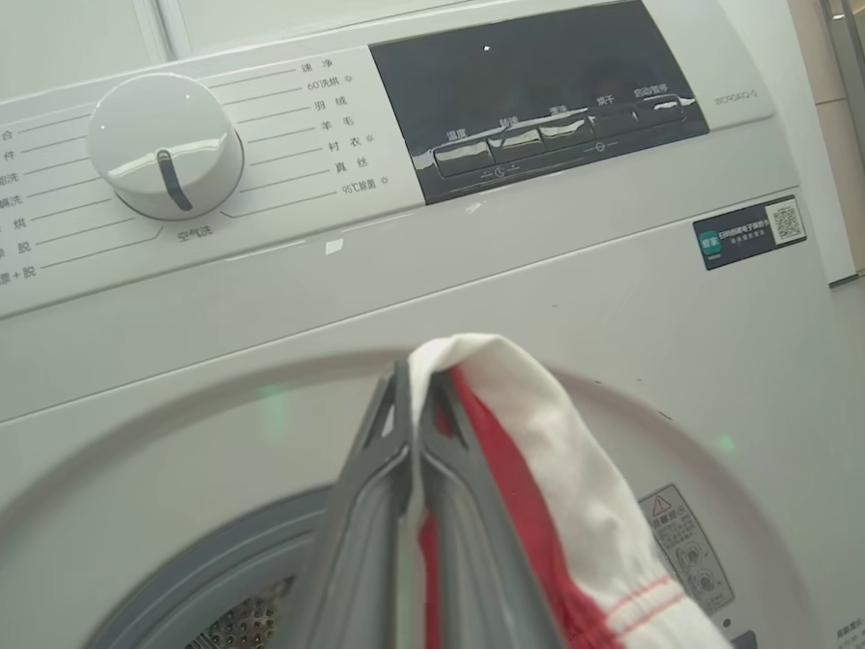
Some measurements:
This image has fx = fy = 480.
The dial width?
4.8 centimeters

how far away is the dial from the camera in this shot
16.9 centimeters

